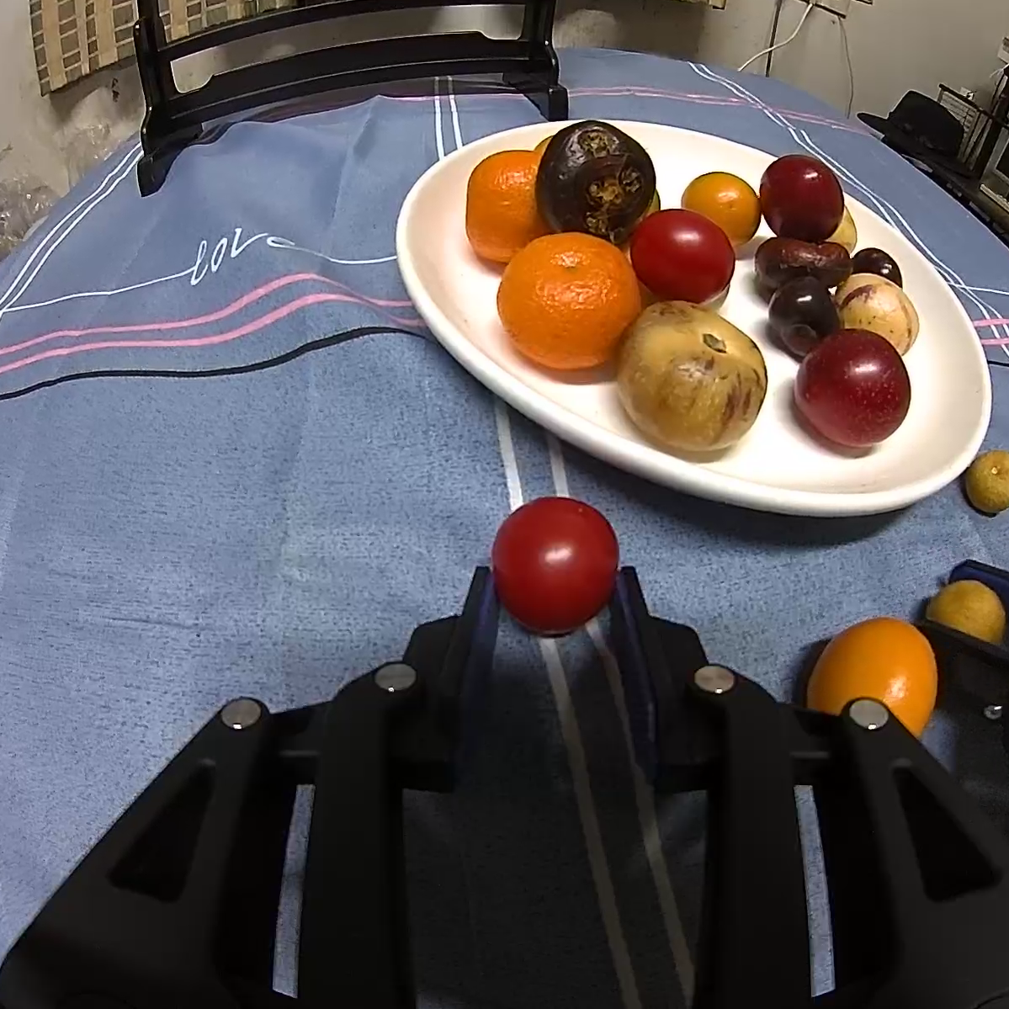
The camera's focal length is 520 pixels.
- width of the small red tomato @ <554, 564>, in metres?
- Around 0.029 m across.
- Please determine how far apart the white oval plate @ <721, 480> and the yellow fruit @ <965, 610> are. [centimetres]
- Looks like 9.1 cm.
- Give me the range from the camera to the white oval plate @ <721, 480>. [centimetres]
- Looks like 11.3 cm.
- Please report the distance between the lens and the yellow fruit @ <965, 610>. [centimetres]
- Close to 10.9 cm.
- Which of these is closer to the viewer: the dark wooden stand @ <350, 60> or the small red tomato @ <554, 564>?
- Pretty sure it's the small red tomato.
